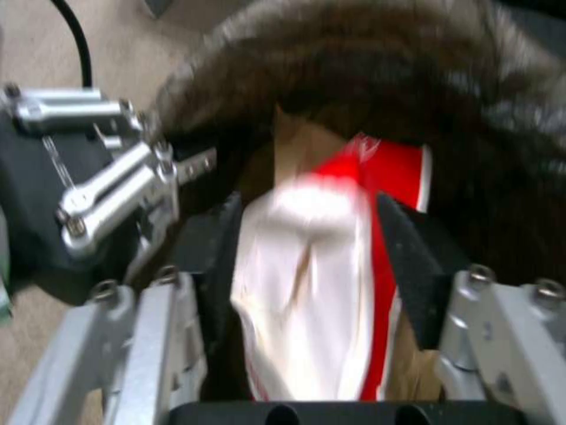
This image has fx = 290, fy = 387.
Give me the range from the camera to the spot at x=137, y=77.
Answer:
77.2 cm
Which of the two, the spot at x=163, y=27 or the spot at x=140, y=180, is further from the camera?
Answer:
the spot at x=163, y=27
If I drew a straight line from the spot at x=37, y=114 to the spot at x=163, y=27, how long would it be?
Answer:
75.1 cm
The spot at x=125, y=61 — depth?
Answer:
80.1 cm
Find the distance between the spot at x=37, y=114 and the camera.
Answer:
16.7 cm
